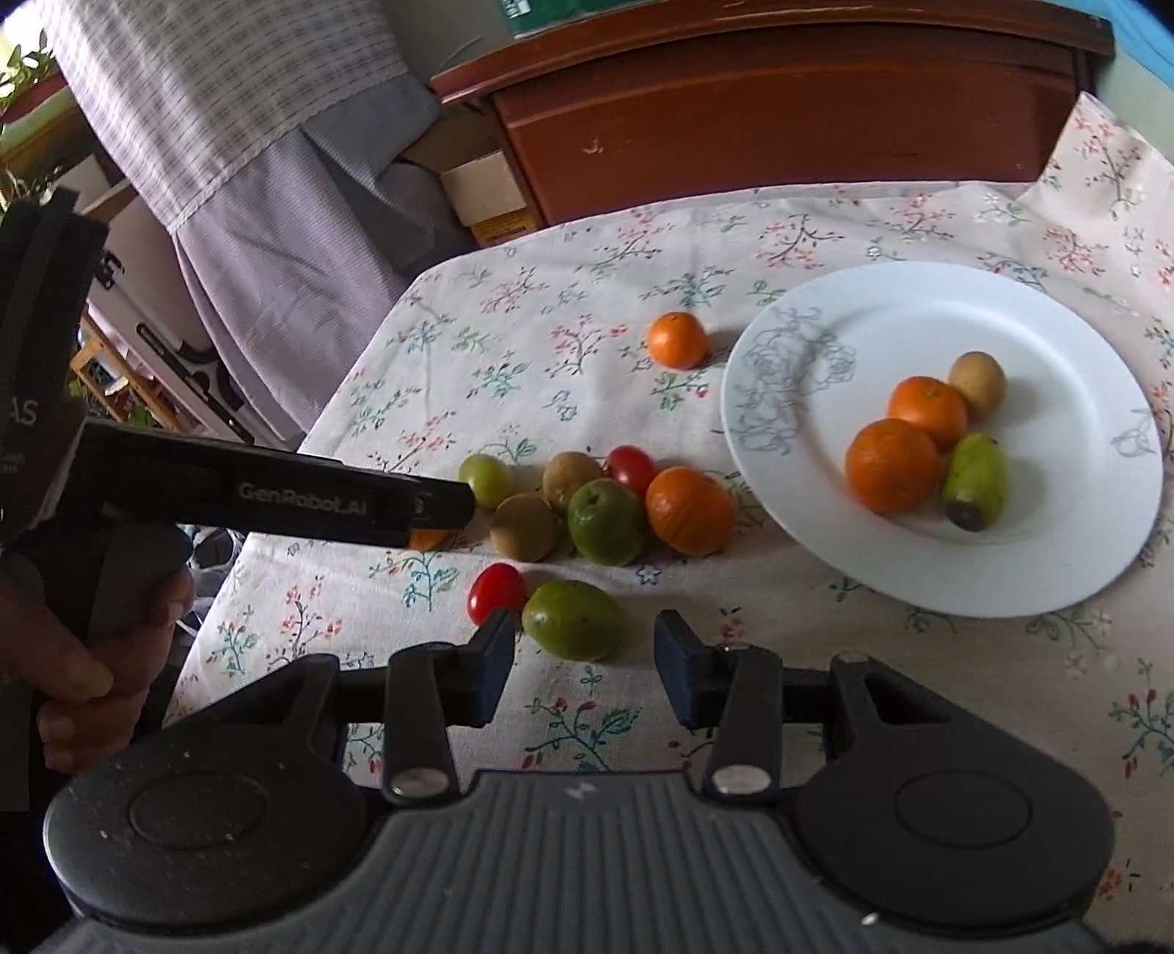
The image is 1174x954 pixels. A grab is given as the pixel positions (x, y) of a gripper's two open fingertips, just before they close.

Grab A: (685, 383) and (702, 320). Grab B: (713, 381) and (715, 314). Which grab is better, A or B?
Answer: A

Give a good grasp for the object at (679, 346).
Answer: [[630, 359], [729, 340]]

